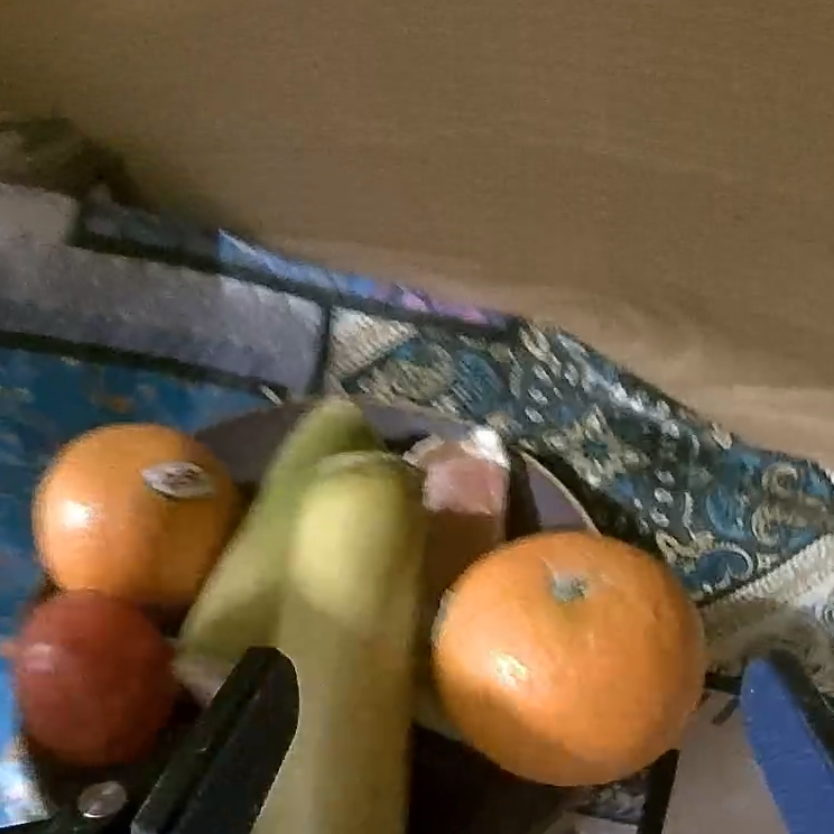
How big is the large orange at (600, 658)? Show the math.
Physical size: about 6.2 cm
Edges: (433, 658), (705, 658)
Size in pixels = 705 - 433 = 272 px
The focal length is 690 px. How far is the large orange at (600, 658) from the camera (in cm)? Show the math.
Depth = focal length * physical size / size in pixels = 690 * 6.2 / 272 = 15.7 cm
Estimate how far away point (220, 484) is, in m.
0.199
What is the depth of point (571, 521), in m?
0.228
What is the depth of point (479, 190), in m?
0.234
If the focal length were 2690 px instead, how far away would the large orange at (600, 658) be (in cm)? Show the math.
Depth = focal length * physical size / size in pixels = 2690 * 6.2 / 272 = 61.3 cm
